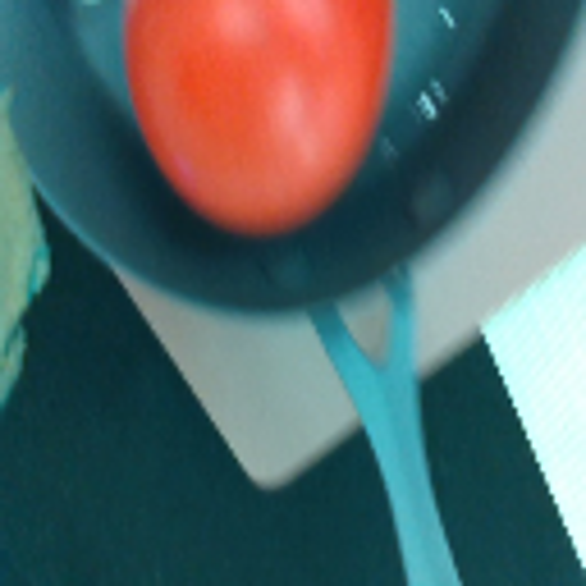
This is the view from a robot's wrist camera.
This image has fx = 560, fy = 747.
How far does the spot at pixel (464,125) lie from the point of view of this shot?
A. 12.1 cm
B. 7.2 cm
A

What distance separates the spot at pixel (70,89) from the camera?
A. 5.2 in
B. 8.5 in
A

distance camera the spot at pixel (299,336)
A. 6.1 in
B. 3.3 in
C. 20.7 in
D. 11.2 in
A

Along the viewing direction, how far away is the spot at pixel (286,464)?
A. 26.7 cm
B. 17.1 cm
B

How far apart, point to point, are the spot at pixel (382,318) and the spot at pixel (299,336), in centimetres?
2.3 cm

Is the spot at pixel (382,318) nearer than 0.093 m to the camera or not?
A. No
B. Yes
A

